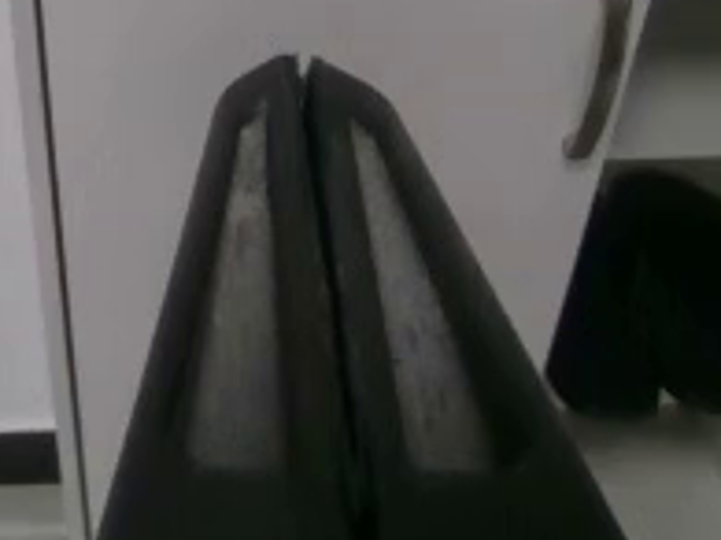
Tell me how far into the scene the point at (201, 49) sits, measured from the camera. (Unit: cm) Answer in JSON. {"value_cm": 47.2}
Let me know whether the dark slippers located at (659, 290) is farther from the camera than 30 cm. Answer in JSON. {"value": true}
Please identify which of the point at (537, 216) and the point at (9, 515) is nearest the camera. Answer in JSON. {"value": "point at (537, 216)"}
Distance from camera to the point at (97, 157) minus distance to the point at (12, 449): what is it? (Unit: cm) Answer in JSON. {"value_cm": -57.9}
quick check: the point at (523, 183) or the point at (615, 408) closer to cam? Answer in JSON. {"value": "point at (523, 183)"}
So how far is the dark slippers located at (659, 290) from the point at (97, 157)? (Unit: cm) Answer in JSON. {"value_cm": 46.9}
